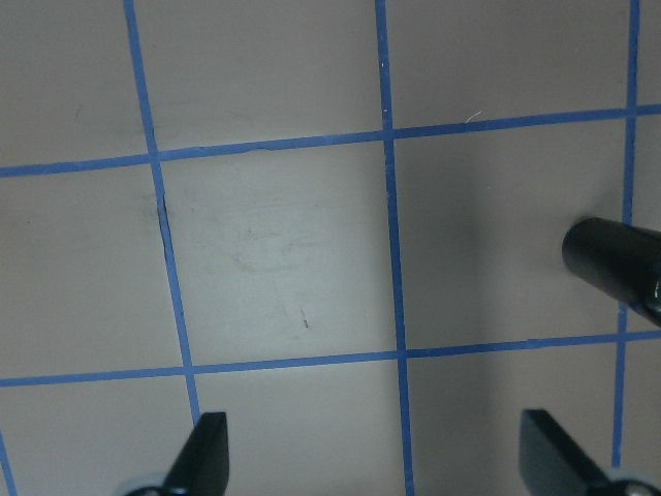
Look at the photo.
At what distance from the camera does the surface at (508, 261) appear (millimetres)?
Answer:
It's about 508mm away.
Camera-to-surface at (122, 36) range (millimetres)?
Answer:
The camera is 466mm from the surface at (122, 36).
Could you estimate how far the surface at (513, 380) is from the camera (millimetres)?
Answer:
I'd say 536mm.
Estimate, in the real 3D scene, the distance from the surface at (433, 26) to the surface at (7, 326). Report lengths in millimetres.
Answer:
That's roughly 554mm.
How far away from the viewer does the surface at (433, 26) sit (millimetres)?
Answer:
It's roughly 459mm from the lens.
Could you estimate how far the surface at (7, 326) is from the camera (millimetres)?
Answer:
533mm.
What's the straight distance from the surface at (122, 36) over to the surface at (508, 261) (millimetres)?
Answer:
Roughly 451mm in a straight line.
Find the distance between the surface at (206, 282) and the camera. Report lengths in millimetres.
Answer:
Depth: 518mm.
